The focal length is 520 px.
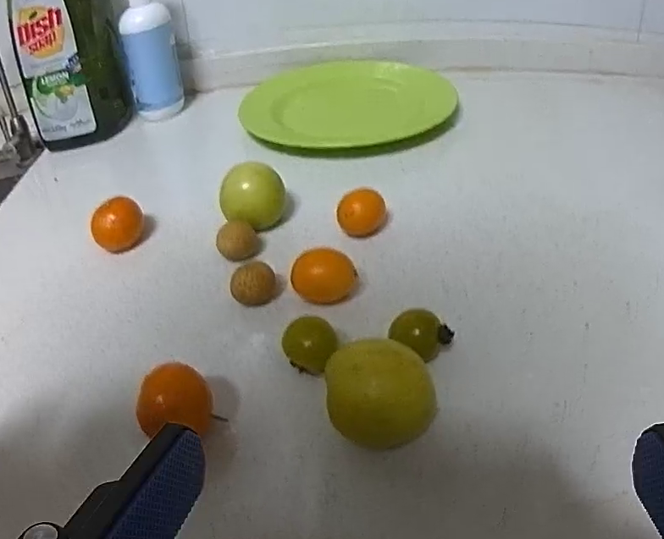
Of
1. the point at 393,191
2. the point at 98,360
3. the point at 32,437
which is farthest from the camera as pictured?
the point at 393,191

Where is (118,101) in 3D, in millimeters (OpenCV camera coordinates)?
(-249, -188, 541)

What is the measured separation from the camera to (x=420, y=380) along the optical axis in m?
0.218

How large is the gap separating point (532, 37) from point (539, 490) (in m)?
0.558

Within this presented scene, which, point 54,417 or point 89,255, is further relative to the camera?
point 89,255

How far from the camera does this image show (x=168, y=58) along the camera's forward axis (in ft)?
1.725

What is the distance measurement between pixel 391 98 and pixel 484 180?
176mm

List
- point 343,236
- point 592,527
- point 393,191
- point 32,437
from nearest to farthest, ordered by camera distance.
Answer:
point 592,527 < point 32,437 < point 343,236 < point 393,191

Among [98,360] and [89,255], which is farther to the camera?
[89,255]

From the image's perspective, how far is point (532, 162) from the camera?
0.421 metres

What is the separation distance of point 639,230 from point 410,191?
180 millimetres

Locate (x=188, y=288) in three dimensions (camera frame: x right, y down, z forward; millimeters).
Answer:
(-96, 13, 338)

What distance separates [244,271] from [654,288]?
26.1cm

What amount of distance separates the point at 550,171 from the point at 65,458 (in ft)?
1.352

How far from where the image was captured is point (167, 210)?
1.364 ft

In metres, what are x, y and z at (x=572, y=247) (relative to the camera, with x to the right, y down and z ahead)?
(0.164, -0.015, 0.332)

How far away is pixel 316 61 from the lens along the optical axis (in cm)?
60.0

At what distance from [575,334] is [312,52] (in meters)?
0.468

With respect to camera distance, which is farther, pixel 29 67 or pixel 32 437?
pixel 29 67

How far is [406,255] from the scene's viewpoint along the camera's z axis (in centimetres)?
34.2

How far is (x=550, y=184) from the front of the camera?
39.3cm

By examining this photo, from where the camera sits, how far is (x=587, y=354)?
26.1cm

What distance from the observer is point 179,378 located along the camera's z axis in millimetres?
235
